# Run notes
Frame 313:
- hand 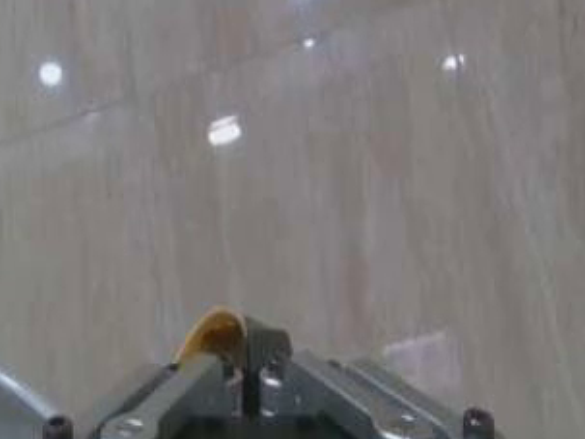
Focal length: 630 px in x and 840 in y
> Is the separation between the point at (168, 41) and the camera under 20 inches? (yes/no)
no
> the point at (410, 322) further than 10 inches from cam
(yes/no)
yes
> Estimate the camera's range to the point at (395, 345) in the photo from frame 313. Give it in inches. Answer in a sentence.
Relative to the camera, the point at (395, 345) in the photo from frame 313 sits at a depth of 25.9 inches.
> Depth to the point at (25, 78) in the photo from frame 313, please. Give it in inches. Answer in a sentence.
Looking through the camera, the point at (25, 78) in the photo from frame 313 is about 29.1 inches away.
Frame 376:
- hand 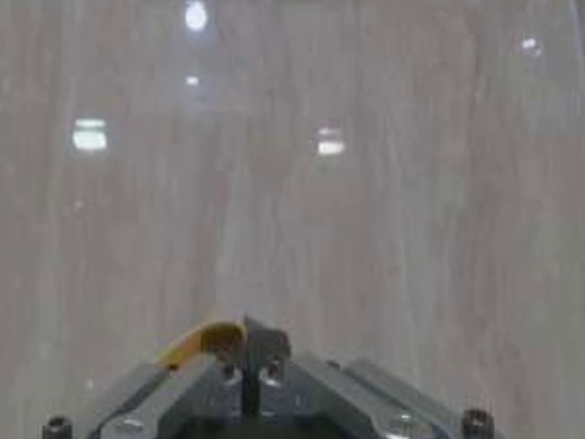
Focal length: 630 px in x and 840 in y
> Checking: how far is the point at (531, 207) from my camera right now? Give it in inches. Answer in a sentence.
Along the camera's viewing axis, the point at (531, 207) is 28.0 inches out.
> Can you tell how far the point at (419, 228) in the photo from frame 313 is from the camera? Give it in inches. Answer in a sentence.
Relative to the camera, the point at (419, 228) in the photo from frame 313 sits at a depth of 27.0 inches.
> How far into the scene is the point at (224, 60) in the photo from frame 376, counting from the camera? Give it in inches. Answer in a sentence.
From where the picture was taken, the point at (224, 60) in the photo from frame 376 is about 26.8 inches away.
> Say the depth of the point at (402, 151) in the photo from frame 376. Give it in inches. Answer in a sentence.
Seen from the camera, the point at (402, 151) in the photo from frame 376 lies at a depth of 27.6 inches.
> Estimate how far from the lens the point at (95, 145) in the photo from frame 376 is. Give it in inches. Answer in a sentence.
The point at (95, 145) in the photo from frame 376 has a depth from the camera of 25.0 inches.
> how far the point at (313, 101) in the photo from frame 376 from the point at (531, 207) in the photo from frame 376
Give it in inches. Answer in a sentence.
The point at (313, 101) in the photo from frame 376 and the point at (531, 207) in the photo from frame 376 sit about 9.9 inches from each other.
